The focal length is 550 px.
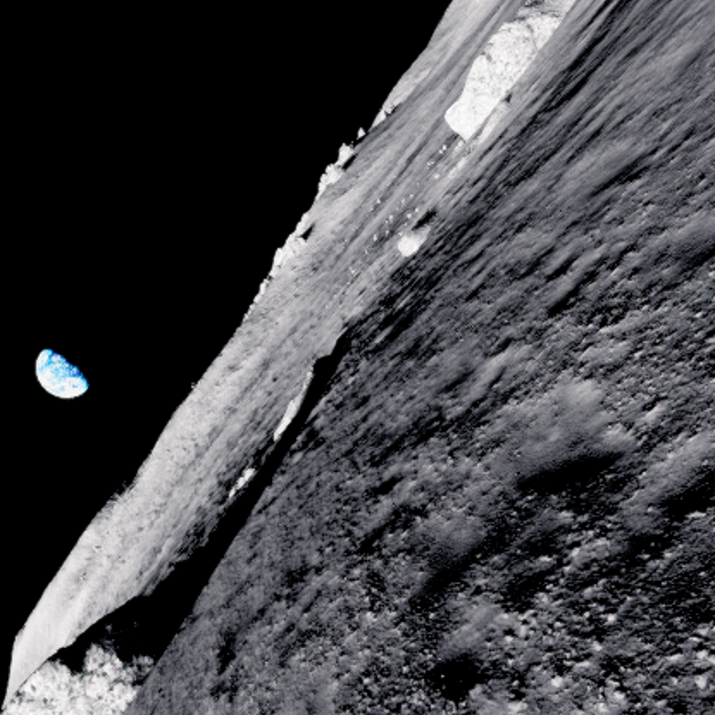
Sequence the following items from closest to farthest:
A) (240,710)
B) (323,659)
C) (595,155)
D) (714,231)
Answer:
(714,231)
(323,659)
(240,710)
(595,155)

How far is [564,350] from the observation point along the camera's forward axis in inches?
248

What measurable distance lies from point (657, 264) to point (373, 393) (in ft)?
26.9

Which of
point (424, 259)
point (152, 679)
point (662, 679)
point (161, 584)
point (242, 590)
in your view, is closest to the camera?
point (662, 679)

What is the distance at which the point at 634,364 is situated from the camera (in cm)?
493

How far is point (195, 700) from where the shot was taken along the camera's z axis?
928 centimetres

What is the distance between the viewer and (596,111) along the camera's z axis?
38.8ft

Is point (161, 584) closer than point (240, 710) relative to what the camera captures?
No

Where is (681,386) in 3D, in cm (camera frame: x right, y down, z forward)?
(264, 24, 420)

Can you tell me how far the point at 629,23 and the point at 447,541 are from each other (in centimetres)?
1517

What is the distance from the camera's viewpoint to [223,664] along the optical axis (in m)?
9.32

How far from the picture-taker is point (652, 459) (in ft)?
13.1

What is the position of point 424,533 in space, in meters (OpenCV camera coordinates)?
(0.81, 2.07, 6.32)

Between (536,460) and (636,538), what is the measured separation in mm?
1747

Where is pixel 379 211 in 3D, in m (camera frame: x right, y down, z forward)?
(2.43, -13.93, 53.80)

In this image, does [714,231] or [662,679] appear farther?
[714,231]

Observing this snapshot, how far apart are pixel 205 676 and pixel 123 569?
234 feet

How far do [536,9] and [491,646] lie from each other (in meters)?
31.4

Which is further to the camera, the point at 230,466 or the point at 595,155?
the point at 230,466

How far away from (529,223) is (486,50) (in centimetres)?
2036

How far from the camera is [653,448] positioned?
159 inches

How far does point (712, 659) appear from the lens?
2635 mm

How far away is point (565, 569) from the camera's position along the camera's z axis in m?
3.99
